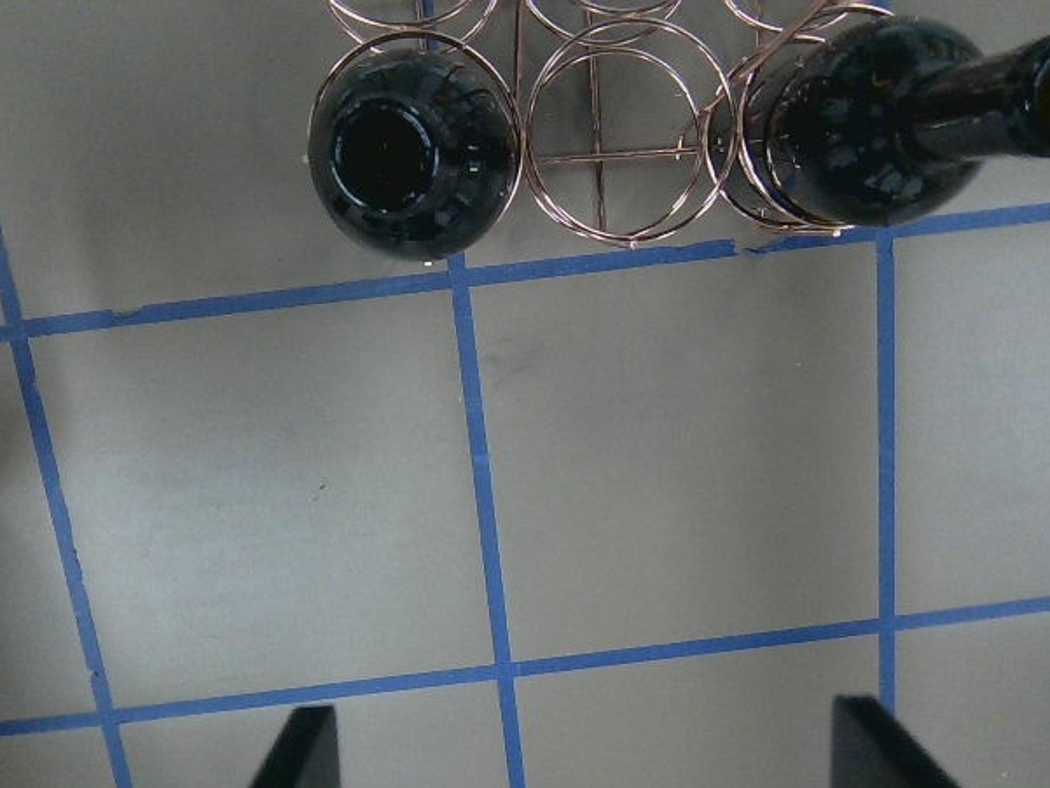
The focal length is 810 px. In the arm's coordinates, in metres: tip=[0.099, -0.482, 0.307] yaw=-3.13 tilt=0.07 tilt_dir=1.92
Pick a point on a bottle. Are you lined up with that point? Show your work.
Bottle: pixel (413, 130)
Going straight down, the gripper lands at: (528, 435)
Gap right in the picture ≈ -0.033 m
Gap up in the picture ≈ 0.120 m
Picture right, in the arm's axes = (cos(yaw), sin(yaw)) = (cos(-3.13), sin(-3.13)) = (-1.000, -0.012)
Picture up, in the arm's axes = (-sin(yaw), cos(yaw)) = (0.012, -1.000)
Move = gap right × picture right + gap up × picture up = -0.033 × (-1.000, -0.012) + 0.120 × (0.012, -1.000) = (0.034, -0.120) m
New position = tip + move = (0.099, -0.482) + (0.034, -0.120) = (0.133, -0.602) m
Length of the move = √(0.034² + (-0.120)²) = 0.125 m
Lined up (within 0.02 m)? 0.125 ≥ 0.02, so no
